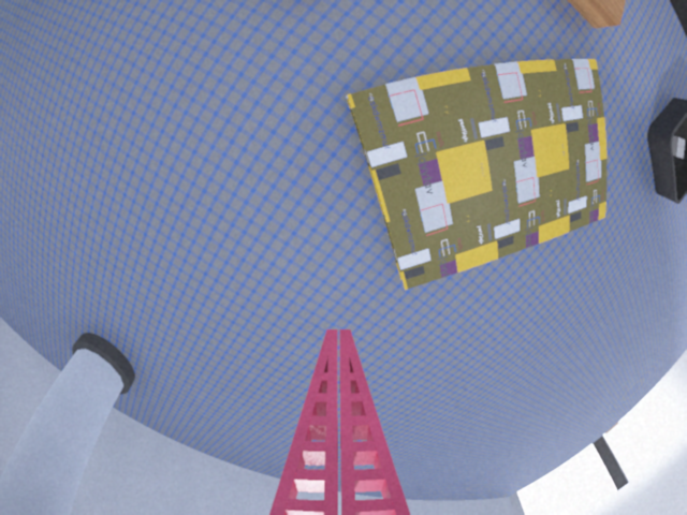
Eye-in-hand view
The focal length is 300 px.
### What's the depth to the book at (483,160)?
about 17.4 centimeters

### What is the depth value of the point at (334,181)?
about 19.3 centimeters

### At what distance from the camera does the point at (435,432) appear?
about 35.2 centimeters

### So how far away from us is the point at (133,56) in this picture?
about 13.8 centimeters

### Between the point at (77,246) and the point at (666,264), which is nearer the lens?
the point at (77,246)

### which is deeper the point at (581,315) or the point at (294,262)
the point at (581,315)

